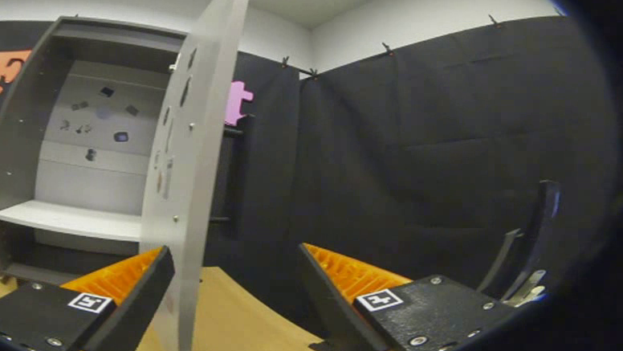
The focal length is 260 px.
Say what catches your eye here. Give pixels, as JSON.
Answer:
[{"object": "black stand", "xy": [527, 240]}, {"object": "door", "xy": [198, 177]}]

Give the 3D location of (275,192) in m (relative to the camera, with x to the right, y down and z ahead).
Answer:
(-0.166, 0.091, 1.195)

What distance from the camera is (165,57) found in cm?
55.6

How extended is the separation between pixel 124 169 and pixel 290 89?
922 mm

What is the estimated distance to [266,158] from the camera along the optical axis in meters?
1.167

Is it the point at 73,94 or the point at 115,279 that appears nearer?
the point at 115,279

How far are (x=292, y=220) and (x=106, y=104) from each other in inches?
40.12

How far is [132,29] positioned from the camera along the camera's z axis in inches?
17.05

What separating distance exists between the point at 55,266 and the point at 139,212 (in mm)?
370

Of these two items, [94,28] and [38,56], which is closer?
[38,56]

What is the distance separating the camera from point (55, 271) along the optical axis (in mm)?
398

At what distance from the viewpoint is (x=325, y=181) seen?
1.195 meters

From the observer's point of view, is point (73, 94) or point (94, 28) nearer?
point (94, 28)

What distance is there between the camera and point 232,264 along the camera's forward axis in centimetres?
105.7

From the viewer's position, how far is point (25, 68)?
22.3 centimetres

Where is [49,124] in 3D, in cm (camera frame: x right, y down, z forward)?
(-79.7, -16.3, 45.9)

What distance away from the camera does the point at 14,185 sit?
29.6 cm

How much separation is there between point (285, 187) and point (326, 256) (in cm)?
109.7
